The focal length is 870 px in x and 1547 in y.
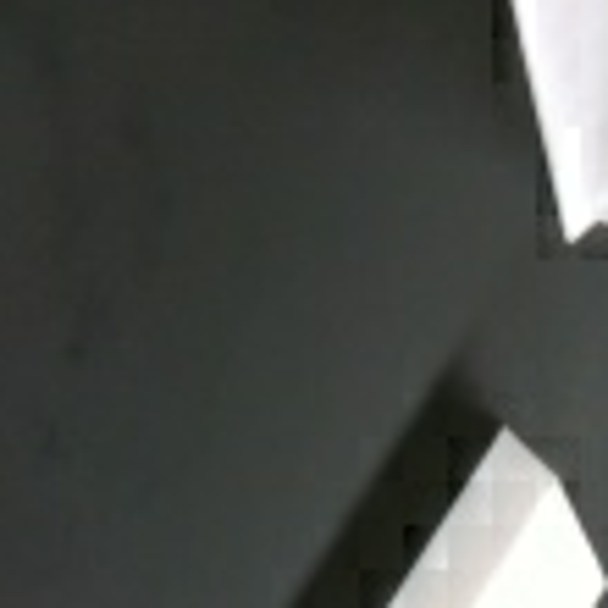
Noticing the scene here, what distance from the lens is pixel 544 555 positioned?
8.38 inches

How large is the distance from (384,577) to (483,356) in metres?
0.043

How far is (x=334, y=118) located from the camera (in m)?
0.224

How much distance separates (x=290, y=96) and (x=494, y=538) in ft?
0.262

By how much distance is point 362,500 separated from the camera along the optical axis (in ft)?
0.767

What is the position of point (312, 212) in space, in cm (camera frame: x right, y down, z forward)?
(0.2, -1.3, 22.5)

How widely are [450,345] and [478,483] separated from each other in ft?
0.072

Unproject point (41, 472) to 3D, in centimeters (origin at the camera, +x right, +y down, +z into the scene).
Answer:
(-6.7, 2.4, 21.7)

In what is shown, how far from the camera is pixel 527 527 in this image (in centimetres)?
21.2

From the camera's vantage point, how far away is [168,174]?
217mm

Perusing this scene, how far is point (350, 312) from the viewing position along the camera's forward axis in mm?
229

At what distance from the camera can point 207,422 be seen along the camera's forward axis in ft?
0.736

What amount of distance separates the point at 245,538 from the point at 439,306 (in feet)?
0.202

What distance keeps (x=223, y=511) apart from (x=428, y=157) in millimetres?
74

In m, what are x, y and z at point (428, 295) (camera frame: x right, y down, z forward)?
(0.033, -0.001, 0.233)

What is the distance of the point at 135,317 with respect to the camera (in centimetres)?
21.8

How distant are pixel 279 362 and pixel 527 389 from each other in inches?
2.68

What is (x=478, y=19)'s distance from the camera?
9.03 inches
